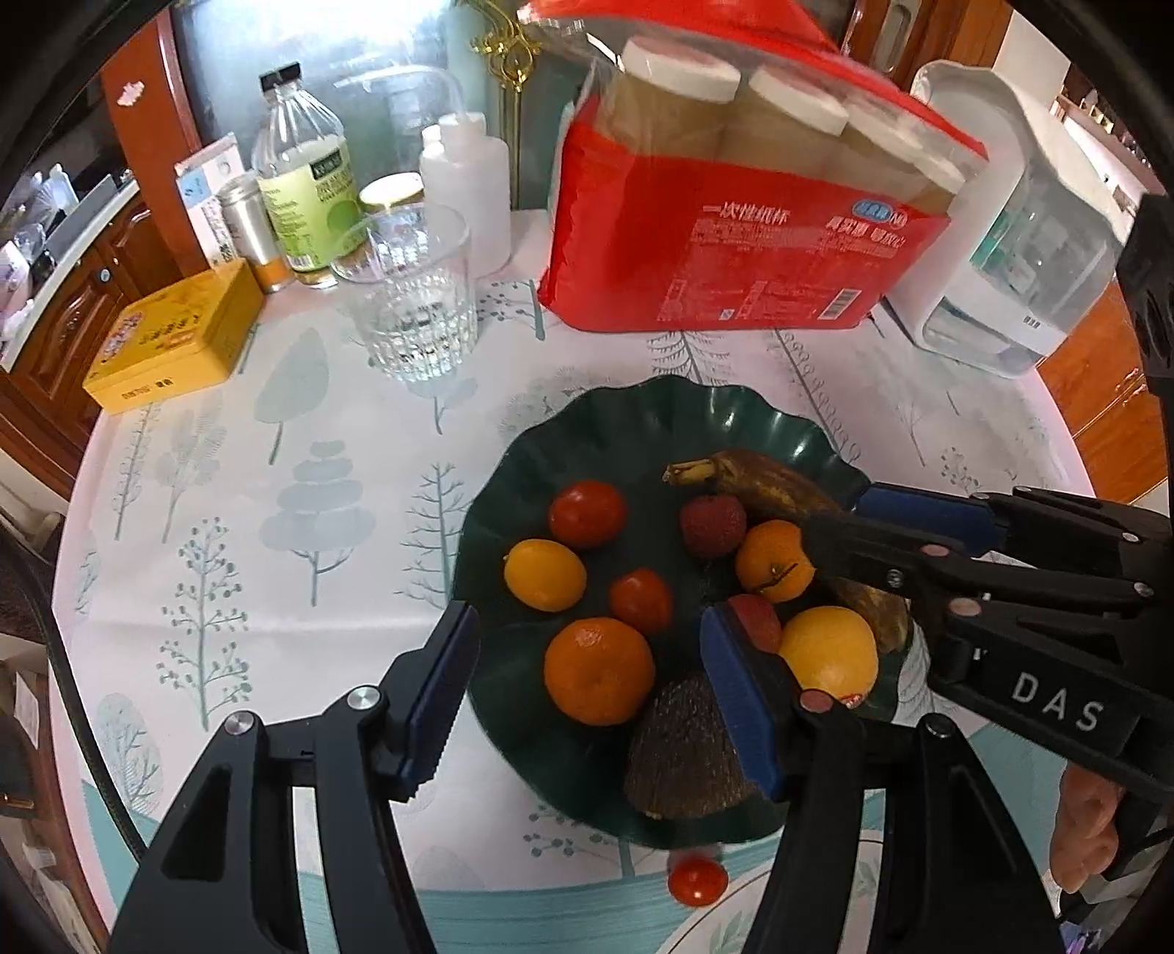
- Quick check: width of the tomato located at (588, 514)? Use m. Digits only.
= 0.037
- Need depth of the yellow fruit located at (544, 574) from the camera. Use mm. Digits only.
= 191
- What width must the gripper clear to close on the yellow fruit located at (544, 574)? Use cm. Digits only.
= 3.7
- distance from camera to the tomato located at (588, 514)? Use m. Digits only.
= 0.206
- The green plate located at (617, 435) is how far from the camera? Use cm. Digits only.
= 24.3
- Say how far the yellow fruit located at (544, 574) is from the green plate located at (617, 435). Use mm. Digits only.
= 91
